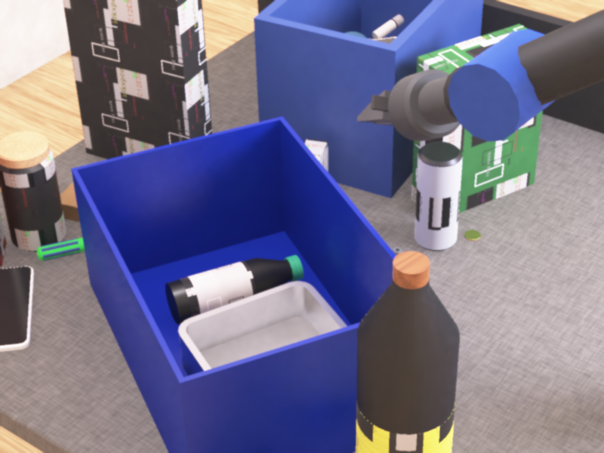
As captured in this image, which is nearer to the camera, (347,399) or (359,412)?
(359,412)

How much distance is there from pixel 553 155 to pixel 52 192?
68.6cm

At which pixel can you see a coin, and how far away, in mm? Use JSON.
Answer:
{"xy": [473, 235], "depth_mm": 1513}

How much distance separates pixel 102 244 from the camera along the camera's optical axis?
1283 millimetres

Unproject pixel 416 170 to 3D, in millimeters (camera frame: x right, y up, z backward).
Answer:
(148, 73, -1545)

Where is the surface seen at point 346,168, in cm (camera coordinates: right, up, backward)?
(5.9, 7.7, -159.4)

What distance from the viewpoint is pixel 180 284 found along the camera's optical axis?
1367 mm

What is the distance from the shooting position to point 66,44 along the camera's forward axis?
3.486 meters

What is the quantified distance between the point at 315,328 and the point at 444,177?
0.238 meters

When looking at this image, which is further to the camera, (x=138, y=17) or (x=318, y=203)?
(x=138, y=17)

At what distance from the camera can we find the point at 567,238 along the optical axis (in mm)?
1507

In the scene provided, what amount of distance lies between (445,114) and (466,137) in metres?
0.348

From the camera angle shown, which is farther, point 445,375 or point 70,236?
point 70,236

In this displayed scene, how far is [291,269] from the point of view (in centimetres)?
141.0

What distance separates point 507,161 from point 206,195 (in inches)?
15.74

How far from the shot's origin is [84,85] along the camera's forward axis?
1.613 meters

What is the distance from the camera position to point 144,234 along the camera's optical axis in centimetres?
143.9

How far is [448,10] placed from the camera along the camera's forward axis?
5.191ft

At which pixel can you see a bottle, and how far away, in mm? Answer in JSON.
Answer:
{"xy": [229, 285], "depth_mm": 1374}
